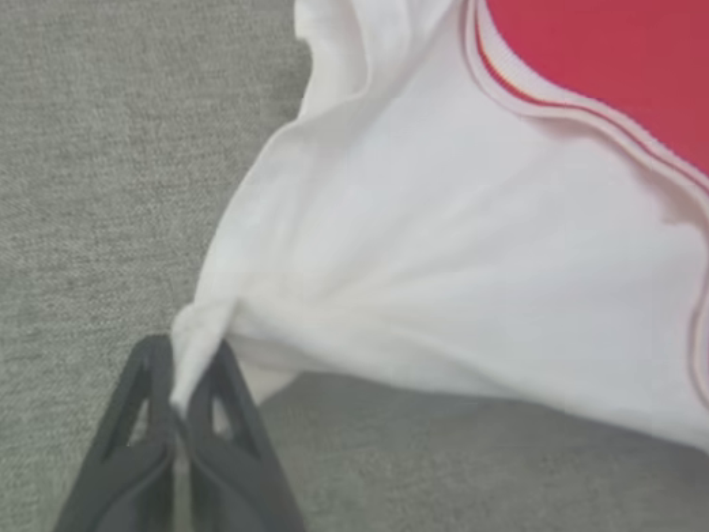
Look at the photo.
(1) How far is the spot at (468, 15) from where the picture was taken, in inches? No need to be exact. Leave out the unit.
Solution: 7
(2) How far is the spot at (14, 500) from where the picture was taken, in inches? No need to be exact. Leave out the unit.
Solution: 4
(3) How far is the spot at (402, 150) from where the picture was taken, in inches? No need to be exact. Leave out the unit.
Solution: 6
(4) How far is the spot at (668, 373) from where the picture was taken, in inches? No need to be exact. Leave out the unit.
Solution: 6
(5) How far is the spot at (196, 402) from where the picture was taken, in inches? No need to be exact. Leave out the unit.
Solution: 3
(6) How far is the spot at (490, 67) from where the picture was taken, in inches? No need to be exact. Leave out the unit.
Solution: 7
